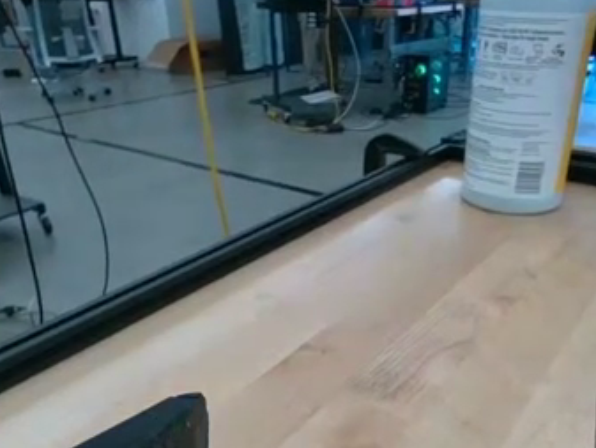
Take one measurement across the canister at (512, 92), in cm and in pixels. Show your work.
Physical size ≈ 10.1 cm
Opposite edges: (471, 88), (580, 100)
Size in the image = √((580 − 471)² + (100 − 88)²) = 110 px
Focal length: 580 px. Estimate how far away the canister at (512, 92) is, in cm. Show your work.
Distance = focal length × physical size ÷ size in the image = 580 × 10.1 ÷ 110 = 53.3 cm
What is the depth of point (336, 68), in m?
4.476
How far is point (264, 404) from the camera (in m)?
0.318
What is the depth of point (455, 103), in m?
4.865
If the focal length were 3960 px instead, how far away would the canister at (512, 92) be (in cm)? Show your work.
Distance = focal length × physical size ÷ size in the image = 3960 × 10.1 ÷ 110 = 363.6 cm
